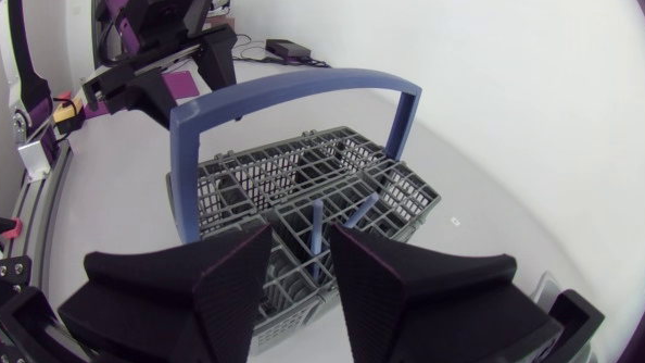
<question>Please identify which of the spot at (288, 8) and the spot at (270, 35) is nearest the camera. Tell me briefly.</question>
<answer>Closer: the spot at (288, 8)</answer>
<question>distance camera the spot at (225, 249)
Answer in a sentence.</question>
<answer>The depth is 6 cm.</answer>
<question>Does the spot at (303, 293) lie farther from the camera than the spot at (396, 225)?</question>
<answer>No</answer>
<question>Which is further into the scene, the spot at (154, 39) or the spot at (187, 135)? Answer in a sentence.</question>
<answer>The spot at (154, 39) is more distant.</answer>
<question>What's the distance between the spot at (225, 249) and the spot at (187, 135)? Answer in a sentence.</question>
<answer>The distance is about 6 cm.</answer>
